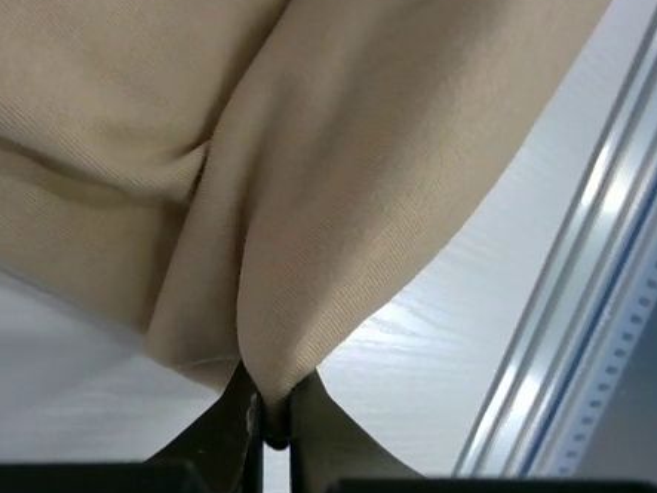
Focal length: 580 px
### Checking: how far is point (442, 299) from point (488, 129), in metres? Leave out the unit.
0.115

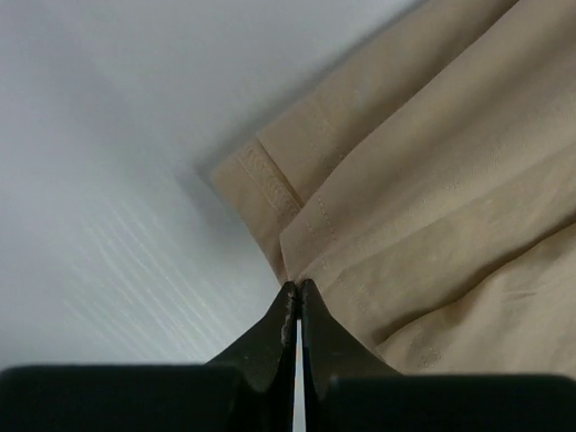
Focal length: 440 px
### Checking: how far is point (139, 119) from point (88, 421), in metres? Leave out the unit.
0.159

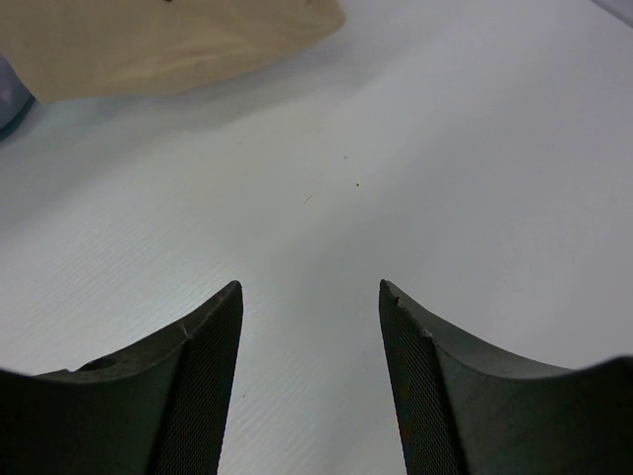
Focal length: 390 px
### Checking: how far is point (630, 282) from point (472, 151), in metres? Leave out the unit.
0.169

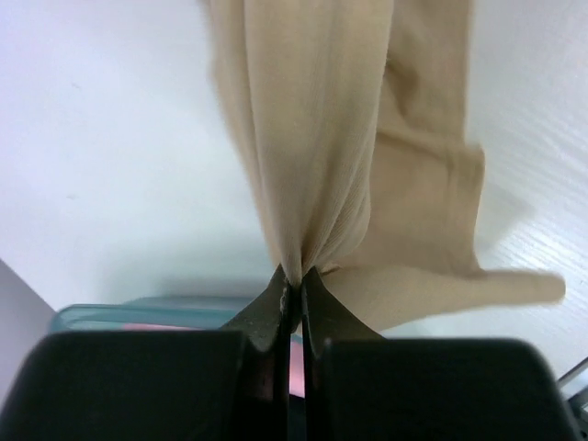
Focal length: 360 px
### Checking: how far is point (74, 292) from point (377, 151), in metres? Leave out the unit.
0.439

